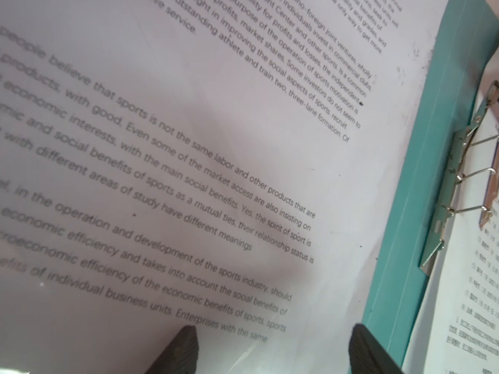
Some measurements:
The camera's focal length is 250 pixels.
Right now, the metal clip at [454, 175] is 160 millimeters from the gripper tips.
